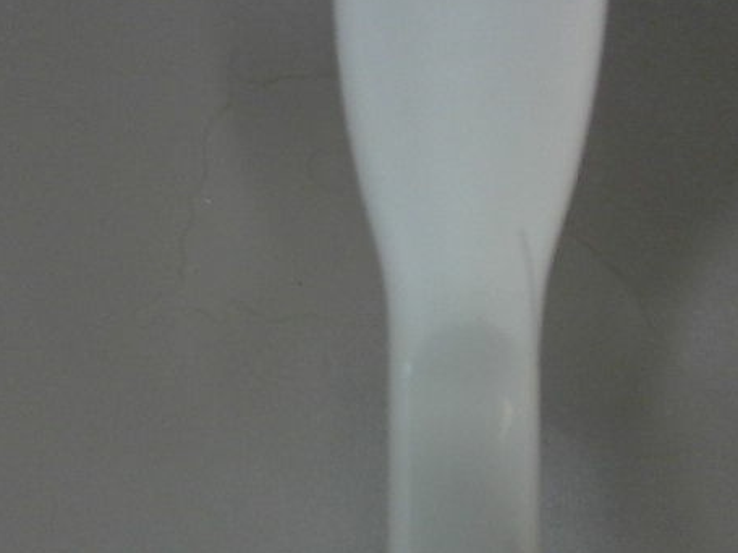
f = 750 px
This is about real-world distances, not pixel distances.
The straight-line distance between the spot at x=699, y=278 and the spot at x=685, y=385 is 3 cm.
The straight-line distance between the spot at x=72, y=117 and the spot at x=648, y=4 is 15 cm.
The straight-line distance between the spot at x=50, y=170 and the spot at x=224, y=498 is 12 cm.
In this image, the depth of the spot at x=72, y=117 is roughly 21 cm.
